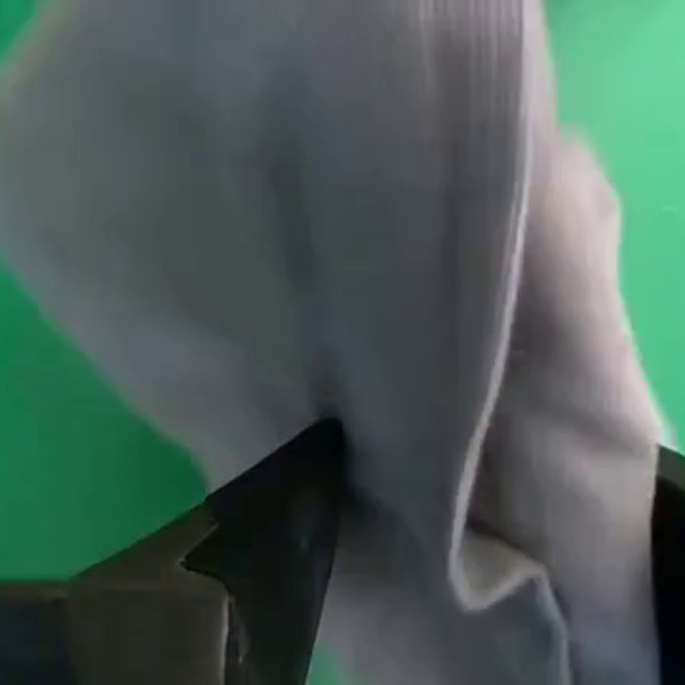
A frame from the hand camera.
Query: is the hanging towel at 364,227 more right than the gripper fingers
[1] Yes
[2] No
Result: [2] No
